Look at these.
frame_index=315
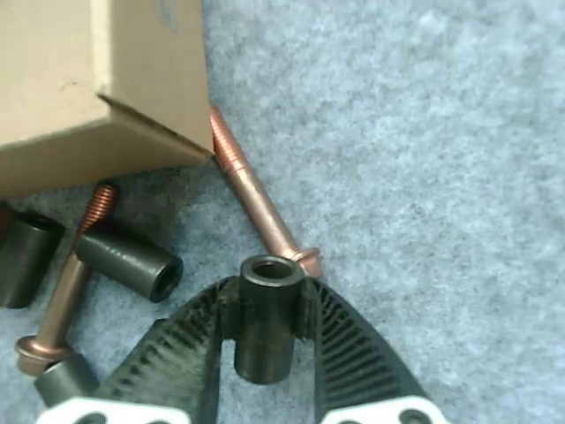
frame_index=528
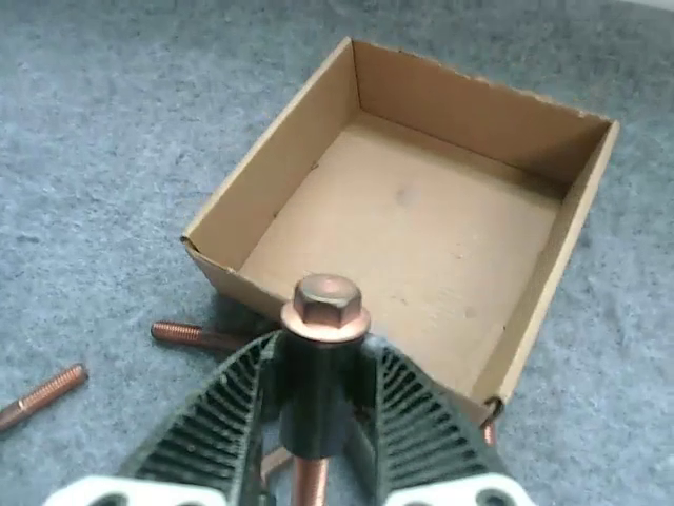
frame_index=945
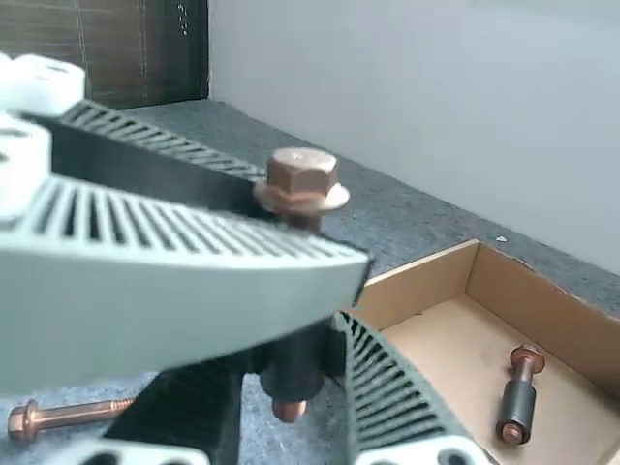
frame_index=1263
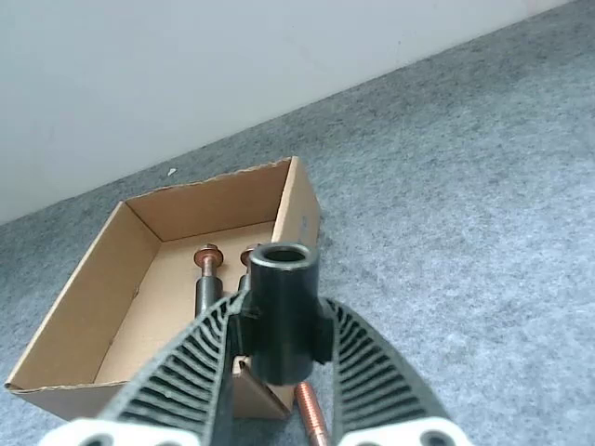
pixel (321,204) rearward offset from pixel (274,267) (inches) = 8.6
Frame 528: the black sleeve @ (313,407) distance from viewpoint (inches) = 4.5
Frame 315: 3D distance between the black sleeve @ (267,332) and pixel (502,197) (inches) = 3.3
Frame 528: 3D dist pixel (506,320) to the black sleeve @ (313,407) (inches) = 6.0
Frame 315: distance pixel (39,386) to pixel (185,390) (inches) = 3.9
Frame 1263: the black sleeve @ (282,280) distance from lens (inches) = 4.1
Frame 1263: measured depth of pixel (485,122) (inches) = 12.6
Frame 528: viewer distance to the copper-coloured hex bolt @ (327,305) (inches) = 4.2
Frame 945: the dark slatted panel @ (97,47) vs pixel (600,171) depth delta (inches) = 7.9
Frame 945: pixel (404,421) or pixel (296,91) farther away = pixel (296,91)
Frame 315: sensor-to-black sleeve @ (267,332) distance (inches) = 4.4
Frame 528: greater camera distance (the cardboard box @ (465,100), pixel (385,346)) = cardboard box @ (465,100)
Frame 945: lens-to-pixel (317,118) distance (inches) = 24.2
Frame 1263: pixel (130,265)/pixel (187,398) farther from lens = pixel (130,265)
